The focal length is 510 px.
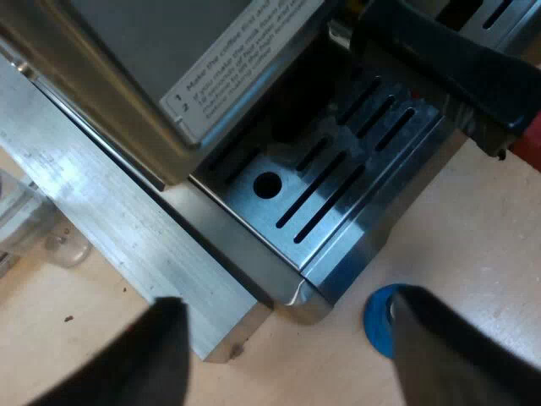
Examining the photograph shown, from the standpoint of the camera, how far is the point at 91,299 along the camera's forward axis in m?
0.398

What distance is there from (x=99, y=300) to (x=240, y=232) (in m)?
0.142

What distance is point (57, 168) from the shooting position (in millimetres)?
376

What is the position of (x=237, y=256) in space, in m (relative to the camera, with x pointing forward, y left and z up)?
(0.330, 0.025, -0.026)

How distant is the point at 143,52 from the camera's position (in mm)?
109

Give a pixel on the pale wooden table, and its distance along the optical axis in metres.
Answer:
(474, 237), 0.357 metres

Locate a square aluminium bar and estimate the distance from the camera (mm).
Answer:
(111,228), 354 mm

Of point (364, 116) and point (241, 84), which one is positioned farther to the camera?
point (364, 116)

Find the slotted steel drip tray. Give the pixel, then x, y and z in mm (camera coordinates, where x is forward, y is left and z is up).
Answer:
(338, 270), at (322, -39, -34)

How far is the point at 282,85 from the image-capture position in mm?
355

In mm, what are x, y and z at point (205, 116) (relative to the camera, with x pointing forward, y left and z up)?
(143, 20, 28)

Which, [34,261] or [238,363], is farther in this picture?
[34,261]

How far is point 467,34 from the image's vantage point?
33.8 cm

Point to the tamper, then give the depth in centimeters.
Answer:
(378, 317), 33.6 centimeters

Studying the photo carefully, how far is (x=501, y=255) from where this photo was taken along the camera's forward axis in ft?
1.149

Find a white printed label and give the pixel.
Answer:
[245, 59]

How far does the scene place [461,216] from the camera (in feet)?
1.190

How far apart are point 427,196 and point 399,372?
0.900 feet

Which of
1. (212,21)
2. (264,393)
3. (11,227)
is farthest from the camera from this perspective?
(264,393)

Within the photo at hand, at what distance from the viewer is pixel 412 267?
359mm

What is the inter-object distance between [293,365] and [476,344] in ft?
0.917

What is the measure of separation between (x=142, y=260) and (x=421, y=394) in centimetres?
27.1

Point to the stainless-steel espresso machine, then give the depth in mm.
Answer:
[126,68], 109 mm
